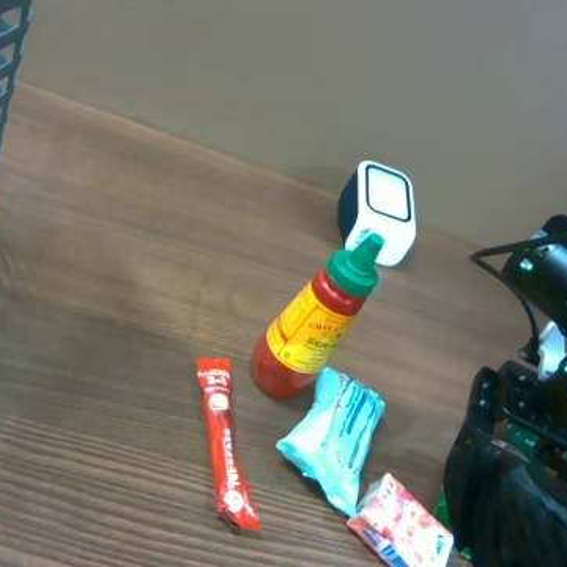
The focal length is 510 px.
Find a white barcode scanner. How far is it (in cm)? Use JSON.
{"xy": [375, 202], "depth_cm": 69.0}
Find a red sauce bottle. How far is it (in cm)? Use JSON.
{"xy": [301, 337], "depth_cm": 43.5}
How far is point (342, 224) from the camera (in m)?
0.73
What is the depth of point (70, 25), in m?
0.67
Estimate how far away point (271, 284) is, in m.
0.60
